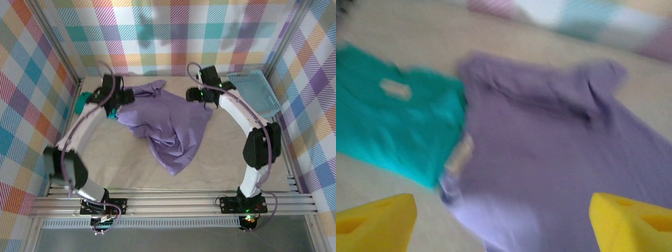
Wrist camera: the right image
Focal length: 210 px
The distance of the pale neck label located at (395,88) from the teal garment located at (383,126) is about 2.5 in.
At full length, the pale neck label located at (395,88) measures close to 1.8 in.
